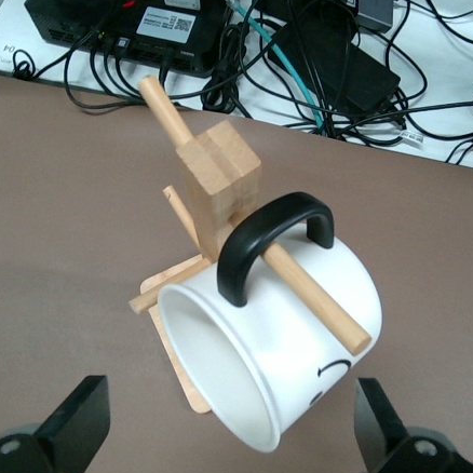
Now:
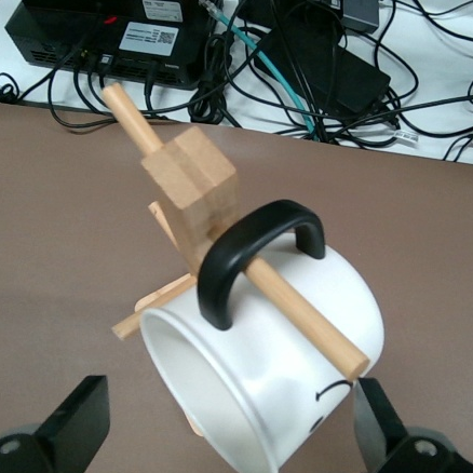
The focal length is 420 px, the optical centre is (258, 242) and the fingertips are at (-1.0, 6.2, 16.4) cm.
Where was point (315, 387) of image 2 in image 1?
[317, 363]
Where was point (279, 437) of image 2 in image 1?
[283, 405]
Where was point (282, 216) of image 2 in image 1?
[298, 207]
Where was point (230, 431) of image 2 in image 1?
[237, 398]
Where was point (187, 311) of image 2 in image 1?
[206, 288]
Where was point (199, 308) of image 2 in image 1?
[217, 286]
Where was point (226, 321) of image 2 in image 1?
[242, 299]
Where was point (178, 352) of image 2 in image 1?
[190, 326]
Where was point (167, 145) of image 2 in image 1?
[200, 136]
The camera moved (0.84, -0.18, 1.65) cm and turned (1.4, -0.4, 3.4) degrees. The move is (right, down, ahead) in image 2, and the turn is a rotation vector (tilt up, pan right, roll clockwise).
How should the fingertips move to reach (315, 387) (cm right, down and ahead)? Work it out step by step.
Match in image 1: (317, 363)
Lens distortion: small
With the camera's turn undone = (317, 363) rotated by (-1.4, 0.4, -3.4) degrees = (328, 370)
Disparity in y = 370 - 387 = -17 px
Pixels from centre = 370 - 242 = 128 px
Depth = (focal length * move down - pixels from centre * move ahead) / disparity = (420 * (-0.18) - 128 * 1.65) / (-17) = (-75.6 - 211.2) / (-17) = -286.8 / (-17) = 16.9 cm
Right of the camera = (x - centre x) * depth / focal length = (315 - 258) * 16.9 / 420 = 2.3 cm
Down from the camera = (y - centre y) * depth / focal length = (387 - 242) * 16.9 / 420 = 5.8 cm
Offset = (right, down, depth) - fingertips = (2.3, 5.8, 16.9) - (-1.0, 6.2, 16.4) = (3.3, -0.4, 0.5) cm
Is that point where the fingertips would close? maybe
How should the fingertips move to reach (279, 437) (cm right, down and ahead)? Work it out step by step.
Match in image 1: (283, 405)
Lens distortion: small
With the camera's turn undone = (283, 405) rotated by (-1.4, 0.4, -3.4) degrees = (296, 415)
Disparity in y = 415 - 437 = -22 px
Pixels from centre = 415 - 242 = 173 px
Depth = (focal length * move down - pixels from centre * move ahead) / disparity = (420 * (-0.18) - 173 * 1.65) / (-22) = (-75.6 - 285.45) / (-22) = -361.05 / (-22) = 16.4 cm
Right of the camera = (x - centre x) * depth / focal length = (279 - 258) * 16.4 / 420 = 0.8 cm
Down from the camera = (y - centre y) * depth / focal length = (437 - 242) * 16.4 / 420 = 7.6 cm
Offset = (right, down, depth) - fingertips = (0.8, 7.6, 16.4) - (-1.0, 6.2, 16.4) = (1.8, 1.4, 0.0) cm
Is that point where the fingertips would close? maybe
